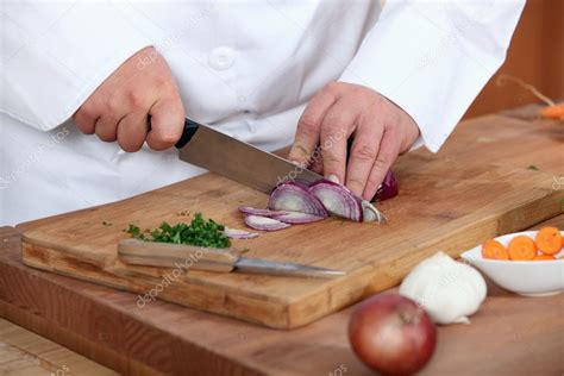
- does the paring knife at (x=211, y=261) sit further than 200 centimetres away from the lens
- No.
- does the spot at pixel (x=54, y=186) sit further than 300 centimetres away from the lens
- No.
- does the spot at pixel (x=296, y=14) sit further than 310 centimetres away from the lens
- No.
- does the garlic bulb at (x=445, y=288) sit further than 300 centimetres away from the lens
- No.
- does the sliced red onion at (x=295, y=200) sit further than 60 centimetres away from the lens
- Yes.
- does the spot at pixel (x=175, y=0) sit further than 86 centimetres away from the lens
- Yes.
